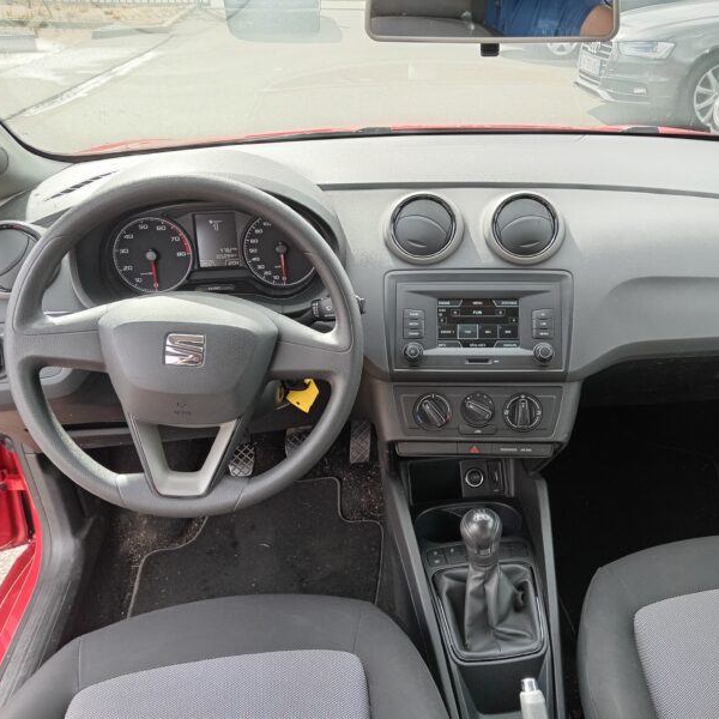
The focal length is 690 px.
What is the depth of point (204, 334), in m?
0.716
